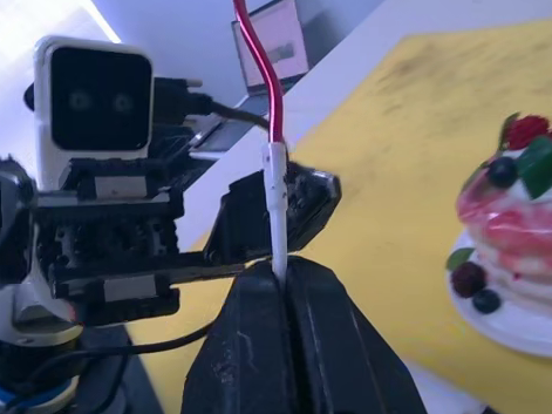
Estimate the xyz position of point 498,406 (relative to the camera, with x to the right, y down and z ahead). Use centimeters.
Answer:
(10.6, 9.5, 21.9)

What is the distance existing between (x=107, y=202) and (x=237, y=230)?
1.94 inches

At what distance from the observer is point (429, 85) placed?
1.611 feet

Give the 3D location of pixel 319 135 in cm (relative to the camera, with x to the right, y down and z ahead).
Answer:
(5.1, -8.6, 55.9)

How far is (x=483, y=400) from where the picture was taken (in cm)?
22.5

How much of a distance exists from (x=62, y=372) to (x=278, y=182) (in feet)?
0.906

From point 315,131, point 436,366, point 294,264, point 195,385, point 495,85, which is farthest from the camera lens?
point 315,131

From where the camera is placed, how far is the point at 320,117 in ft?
2.076

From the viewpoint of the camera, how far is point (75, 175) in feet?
0.555

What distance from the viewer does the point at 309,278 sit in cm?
8.2

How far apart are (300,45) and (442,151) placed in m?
0.817

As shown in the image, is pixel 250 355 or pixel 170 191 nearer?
pixel 250 355

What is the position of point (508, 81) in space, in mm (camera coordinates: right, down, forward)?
(202, -109, 415)

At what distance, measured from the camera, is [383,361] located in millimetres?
68

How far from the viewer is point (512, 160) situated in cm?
21.7

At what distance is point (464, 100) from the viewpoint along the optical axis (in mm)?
432

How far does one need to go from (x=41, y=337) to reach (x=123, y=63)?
19.1 cm

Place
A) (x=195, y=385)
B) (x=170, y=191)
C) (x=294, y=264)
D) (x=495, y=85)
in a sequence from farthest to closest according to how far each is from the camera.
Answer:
(x=495, y=85) → (x=170, y=191) → (x=294, y=264) → (x=195, y=385)

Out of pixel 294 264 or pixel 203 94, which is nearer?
pixel 294 264

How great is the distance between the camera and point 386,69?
0.583 m

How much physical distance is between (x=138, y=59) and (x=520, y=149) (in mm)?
178

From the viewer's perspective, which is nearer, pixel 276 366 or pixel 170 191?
pixel 276 366

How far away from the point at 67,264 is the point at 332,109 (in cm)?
51.9
